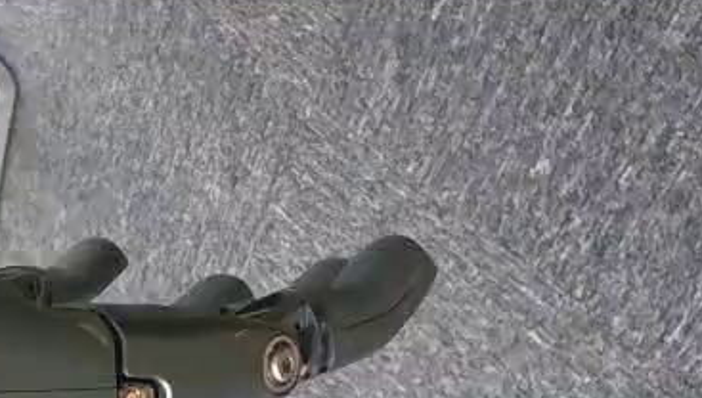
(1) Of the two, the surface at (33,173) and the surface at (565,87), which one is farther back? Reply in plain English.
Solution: Between the surface at (565,87) and the surface at (33,173), the one that lies farther from the camera is the surface at (33,173).
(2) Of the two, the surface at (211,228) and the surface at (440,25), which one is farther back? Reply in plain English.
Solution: Between the surface at (440,25) and the surface at (211,228), the one that lies farther from the camera is the surface at (211,228).
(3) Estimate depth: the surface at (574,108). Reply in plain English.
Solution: The surface at (574,108) has a depth from the camera of 75.1 centimetres.
